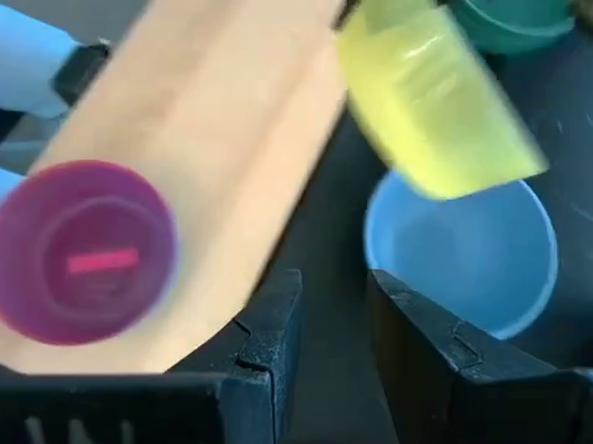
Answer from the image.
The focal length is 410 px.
The small round magenta plastic bowl at pixel column 78, row 248, when compared with the teal bowl at pixel column 522, row 33 in the photo, sits on the left.
The way the teal bowl at pixel column 522, row 33 must go, vertically in the frame, to land at the small round magenta plastic bowl at pixel column 78, row 248 is down.
